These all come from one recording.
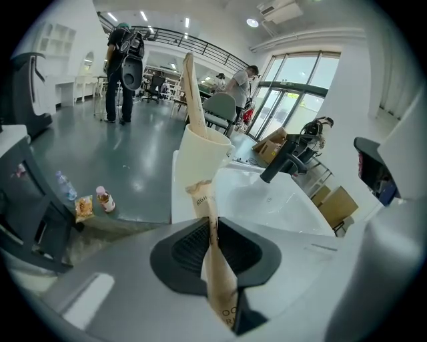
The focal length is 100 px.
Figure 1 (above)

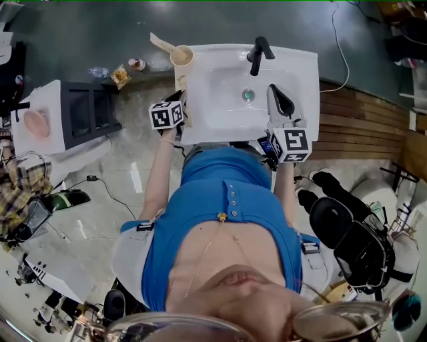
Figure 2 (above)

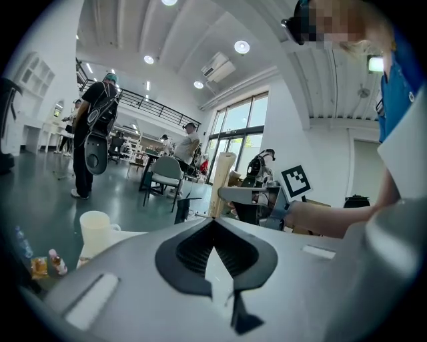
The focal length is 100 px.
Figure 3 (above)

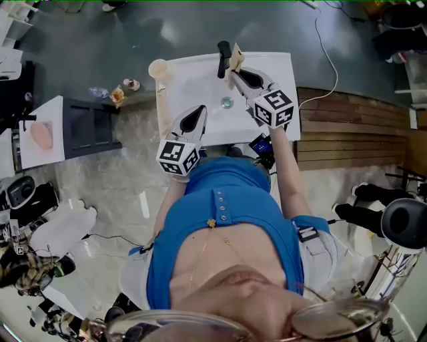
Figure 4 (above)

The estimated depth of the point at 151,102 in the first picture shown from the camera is 10.2 feet.
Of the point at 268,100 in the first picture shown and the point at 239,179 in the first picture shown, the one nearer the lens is the point at 239,179 in the first picture shown.
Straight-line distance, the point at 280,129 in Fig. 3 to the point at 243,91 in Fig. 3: 9.6 feet.
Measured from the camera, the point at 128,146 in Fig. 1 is 2.9 feet away.
